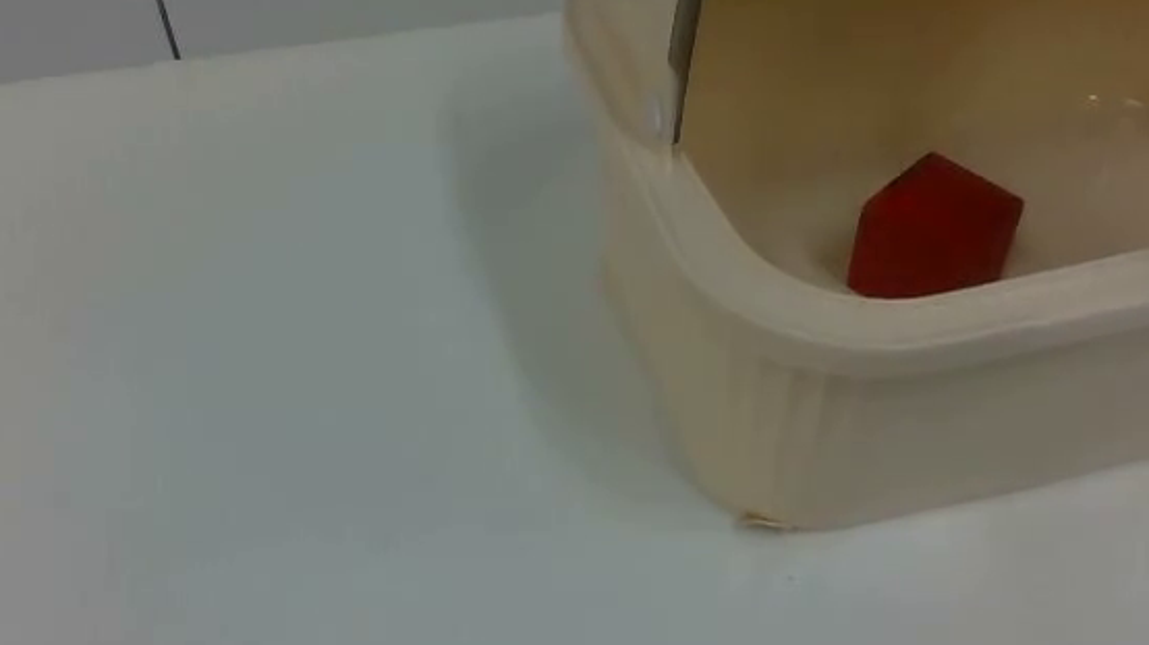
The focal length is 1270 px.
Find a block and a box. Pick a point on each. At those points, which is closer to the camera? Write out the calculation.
Block: at (936, 225), depth ≈ 54.7 cm
Box: at (859, 403), depth ≈ 43.9 cm
Compare the depths: 43.9 < 54.7
Closer: box
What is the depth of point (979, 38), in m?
0.610
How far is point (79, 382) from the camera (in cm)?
57.8
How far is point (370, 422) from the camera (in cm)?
55.5
